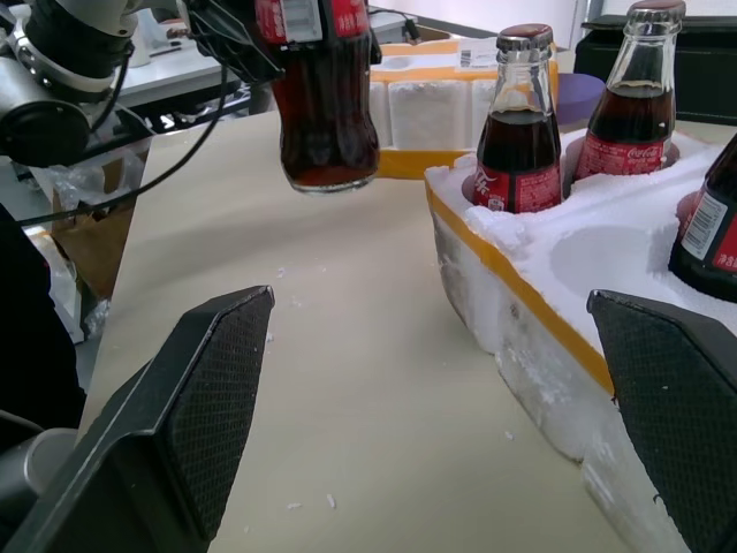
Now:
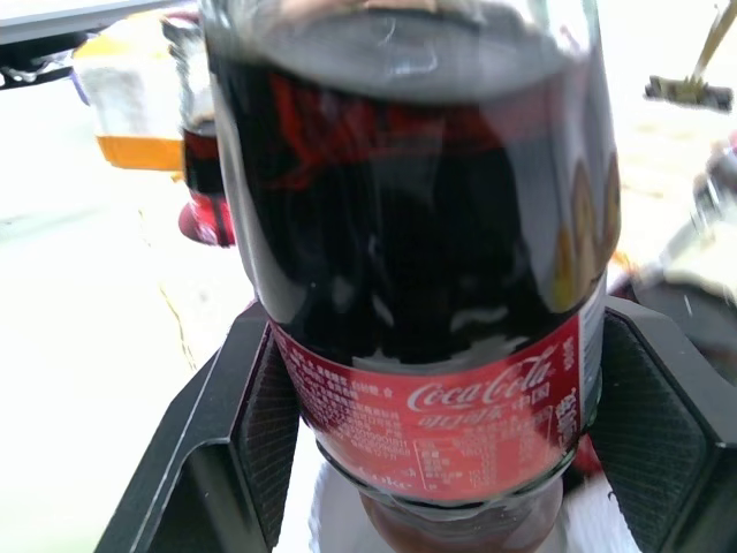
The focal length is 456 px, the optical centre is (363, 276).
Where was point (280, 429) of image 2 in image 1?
on the gripper
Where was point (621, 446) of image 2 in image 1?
on the gripper
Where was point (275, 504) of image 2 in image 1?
on the gripper
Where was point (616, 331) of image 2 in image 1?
on the gripper
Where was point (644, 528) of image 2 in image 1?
on the gripper
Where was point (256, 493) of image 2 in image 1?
on the gripper
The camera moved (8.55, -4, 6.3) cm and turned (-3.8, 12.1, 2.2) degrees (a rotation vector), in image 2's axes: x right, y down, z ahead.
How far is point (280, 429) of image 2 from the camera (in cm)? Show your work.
In image 1: it moves with the camera, so can't triangulate
Estimated depth ≈ 7.0 cm
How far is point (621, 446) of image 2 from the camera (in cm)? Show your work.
In image 1: it moves with the camera, so can't triangulate
Estimated depth ≈ 7.1 cm
